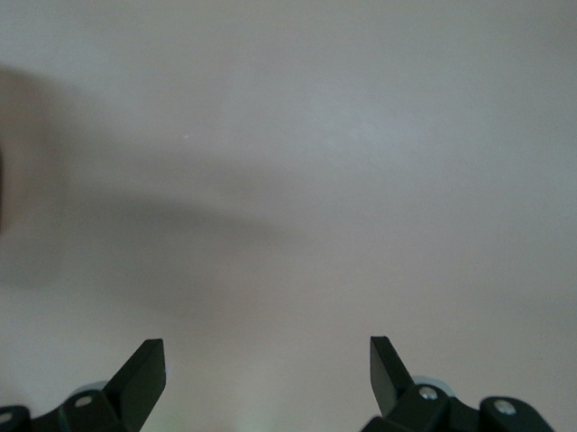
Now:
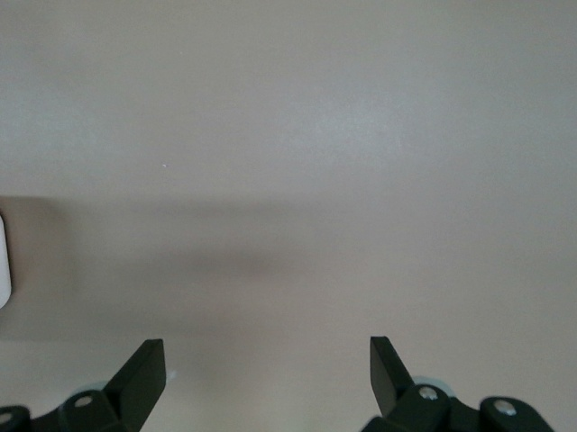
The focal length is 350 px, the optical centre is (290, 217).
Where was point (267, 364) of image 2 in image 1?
[248, 356]
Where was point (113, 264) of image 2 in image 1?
[110, 225]
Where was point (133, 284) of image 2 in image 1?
[128, 251]
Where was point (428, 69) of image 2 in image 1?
[482, 100]
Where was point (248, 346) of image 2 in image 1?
[233, 336]
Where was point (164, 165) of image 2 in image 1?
[187, 134]
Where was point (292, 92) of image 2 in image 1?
[339, 90]
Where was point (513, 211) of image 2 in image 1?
[525, 260]
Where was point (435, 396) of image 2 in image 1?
on the gripper
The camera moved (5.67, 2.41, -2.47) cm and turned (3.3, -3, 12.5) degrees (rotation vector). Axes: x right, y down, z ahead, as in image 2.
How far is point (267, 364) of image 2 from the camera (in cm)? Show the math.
Match in image 1: (248, 356)
Lens distortion: small
With the camera's turn undone = (248, 356) rotated by (-3.3, 3, -12.5) degrees = (299, 383)
Parallax in x = 299 − 267 = 32 px
Pixels from centre = 299 − 290 = 9 px
Depth = (focal length × move right − pixels from centre × move ahead) / parallax = (350 × 5.67 − 9 × (-2.47)) / 32 = (1984.5 − (-22.23)) / 32 = 2006.73 / 32 = 62.7 cm
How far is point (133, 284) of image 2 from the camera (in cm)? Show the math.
Match in image 1: (128, 251)
Lens distortion: small
With the camera's turn undone = (128, 251) rotated by (-3.3, 3, -12.5) degrees = (161, 302)
Parallax in x = 161 − 133 = 28 px
Pixels from centre = 161 − 290 = -129 px
Depth = (focal length × move right − pixels from centre × move ahead) / parallax = (350 × 5.67 − (-129) × (-2.47)) / 28 = (1984.5 − 318.63) / 28 = 1665.87 / 28 = 59.5 cm
